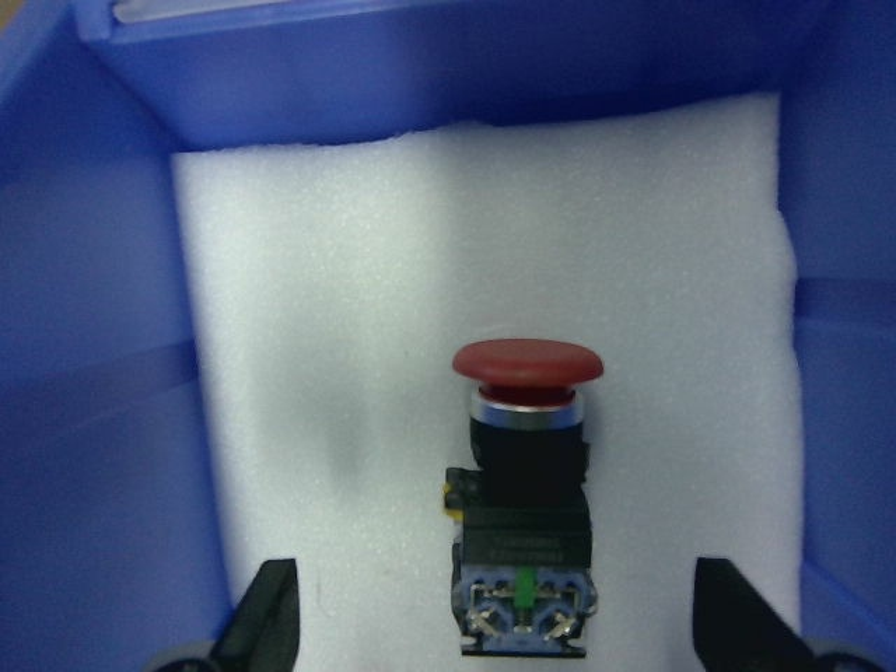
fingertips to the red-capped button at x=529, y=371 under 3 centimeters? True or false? False
